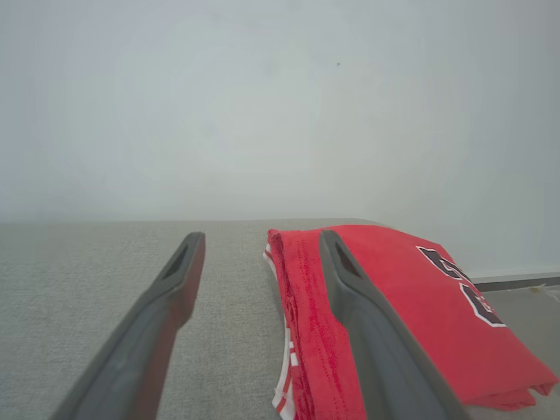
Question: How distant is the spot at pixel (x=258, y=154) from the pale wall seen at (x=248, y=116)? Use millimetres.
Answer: Approximately 64 millimetres.

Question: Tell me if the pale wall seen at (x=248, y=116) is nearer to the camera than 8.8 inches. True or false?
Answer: False.

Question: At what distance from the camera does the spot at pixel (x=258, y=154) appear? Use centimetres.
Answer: Approximately 51 centimetres.

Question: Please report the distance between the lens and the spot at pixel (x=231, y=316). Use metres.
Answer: Approximately 0.24 metres.

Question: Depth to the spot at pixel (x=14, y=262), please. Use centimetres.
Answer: Approximately 27 centimetres.

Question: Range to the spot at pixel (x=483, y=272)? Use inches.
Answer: Approximately 30 inches.

